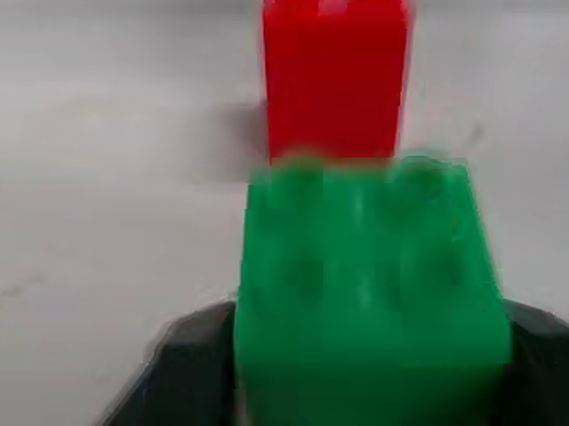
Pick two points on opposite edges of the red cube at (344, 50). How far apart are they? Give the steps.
Physical span ~ 3.0 cm
Edge pixels: (263, 52), (409, 50)
Span in pixels = sqrt((409 - 263)**2 + (52 - 50)**2) = 146 px
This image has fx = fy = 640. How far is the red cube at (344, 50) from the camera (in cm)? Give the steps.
Distance from the camera = focal length * physical span / span in pixels = 640 * 3.0 / 146 = 13.2 cm
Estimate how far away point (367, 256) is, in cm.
8.2
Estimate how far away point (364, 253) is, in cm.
8.2
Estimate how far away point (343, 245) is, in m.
0.08
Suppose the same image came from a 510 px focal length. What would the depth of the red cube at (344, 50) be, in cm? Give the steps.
Distance from the camera = focal length * physical span / span in pixels = 510 * 3.0 / 146 = 10.5 cm
